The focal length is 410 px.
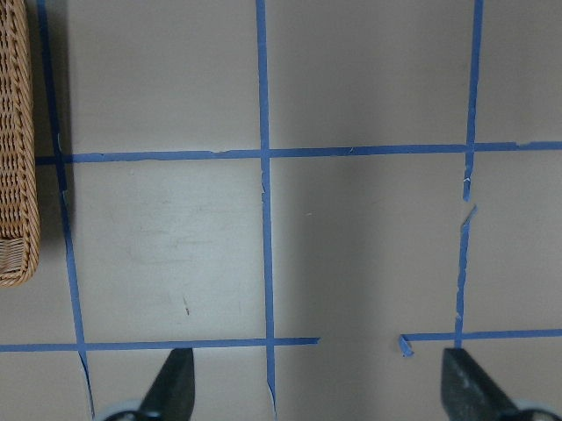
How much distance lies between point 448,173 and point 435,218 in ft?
0.184

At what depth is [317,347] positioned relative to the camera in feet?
1.705

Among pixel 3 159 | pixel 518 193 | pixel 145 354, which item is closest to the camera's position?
pixel 3 159

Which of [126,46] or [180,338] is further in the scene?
[180,338]

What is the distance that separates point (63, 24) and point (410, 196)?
0.438m

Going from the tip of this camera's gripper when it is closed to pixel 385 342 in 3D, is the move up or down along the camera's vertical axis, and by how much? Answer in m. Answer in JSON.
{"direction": "down", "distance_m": 0.109}

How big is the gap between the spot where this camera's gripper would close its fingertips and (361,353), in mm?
393

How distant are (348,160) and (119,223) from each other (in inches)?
11.07

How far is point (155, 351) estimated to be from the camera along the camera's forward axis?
518 millimetres

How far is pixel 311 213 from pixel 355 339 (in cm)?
17.4

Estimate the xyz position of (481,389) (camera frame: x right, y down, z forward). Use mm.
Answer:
(57, 51, 116)

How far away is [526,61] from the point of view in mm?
459

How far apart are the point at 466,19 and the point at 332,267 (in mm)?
321

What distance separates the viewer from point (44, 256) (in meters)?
0.493

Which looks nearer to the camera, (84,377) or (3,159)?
(3,159)

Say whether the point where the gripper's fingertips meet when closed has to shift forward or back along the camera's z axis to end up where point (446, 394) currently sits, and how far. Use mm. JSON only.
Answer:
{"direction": "back", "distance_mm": 20}

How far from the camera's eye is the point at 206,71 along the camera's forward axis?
1.500ft

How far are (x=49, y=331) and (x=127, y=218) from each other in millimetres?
180

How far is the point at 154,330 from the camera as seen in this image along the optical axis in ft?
1.682

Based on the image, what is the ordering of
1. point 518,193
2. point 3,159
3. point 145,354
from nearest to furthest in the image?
point 3,159, point 518,193, point 145,354

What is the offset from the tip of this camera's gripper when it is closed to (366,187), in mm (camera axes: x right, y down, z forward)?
(86, -87, 323)

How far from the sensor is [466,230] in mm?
494

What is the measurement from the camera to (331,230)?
0.492m

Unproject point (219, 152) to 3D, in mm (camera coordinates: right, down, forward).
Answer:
(-75, -70, 474)

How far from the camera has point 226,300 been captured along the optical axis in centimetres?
50.7

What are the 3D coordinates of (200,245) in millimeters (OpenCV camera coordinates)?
(-100, 40, 493)

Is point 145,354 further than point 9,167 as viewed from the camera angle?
Yes
